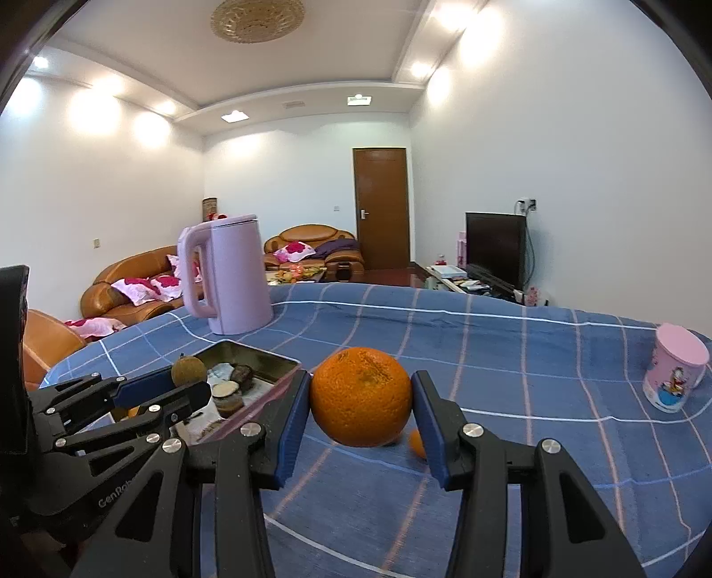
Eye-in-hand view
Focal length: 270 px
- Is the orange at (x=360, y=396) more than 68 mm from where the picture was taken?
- yep
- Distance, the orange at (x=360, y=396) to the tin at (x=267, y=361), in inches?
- I'd say 9.4 in.
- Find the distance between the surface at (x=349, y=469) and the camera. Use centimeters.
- 19.7 cm or so.
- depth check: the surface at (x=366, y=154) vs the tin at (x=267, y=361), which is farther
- The farther one is the surface at (x=366, y=154).
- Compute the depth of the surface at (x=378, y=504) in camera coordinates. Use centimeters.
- The camera is 16.1 cm from the surface at (x=378, y=504).
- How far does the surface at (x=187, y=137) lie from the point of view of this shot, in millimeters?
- That's 3077 mm.
